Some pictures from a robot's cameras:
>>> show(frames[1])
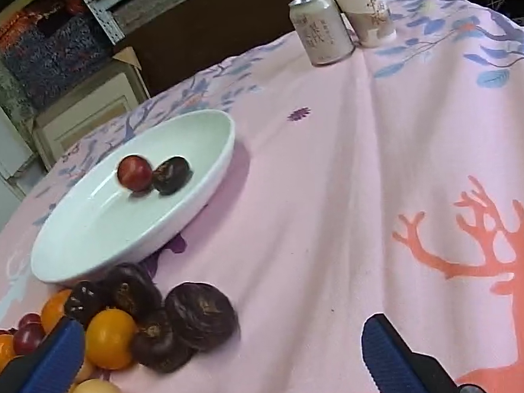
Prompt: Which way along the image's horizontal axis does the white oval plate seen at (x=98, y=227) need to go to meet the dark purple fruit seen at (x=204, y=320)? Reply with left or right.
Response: Right

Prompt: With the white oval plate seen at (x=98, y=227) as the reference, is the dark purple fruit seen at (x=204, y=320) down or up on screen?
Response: Down

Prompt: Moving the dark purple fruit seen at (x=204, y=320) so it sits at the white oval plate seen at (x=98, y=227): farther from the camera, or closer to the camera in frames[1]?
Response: Farther

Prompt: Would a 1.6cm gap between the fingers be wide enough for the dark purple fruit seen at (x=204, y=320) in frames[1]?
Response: No

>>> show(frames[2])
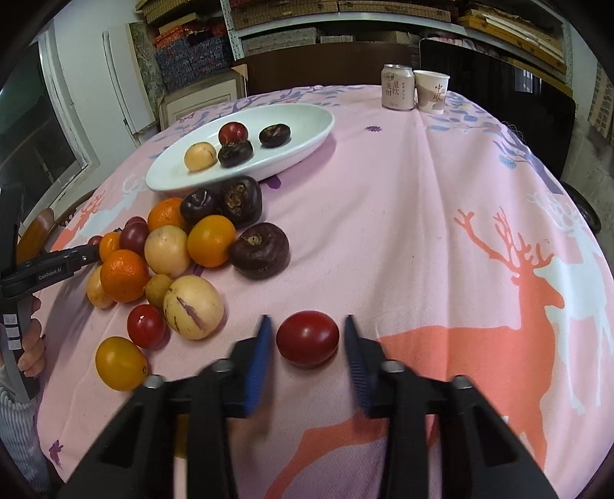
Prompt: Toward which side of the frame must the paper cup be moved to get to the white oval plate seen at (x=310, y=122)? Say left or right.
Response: Left

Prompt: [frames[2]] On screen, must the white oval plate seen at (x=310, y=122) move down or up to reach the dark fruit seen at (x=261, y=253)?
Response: Down

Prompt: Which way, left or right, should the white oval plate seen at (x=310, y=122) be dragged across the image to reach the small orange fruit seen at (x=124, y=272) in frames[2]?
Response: Left

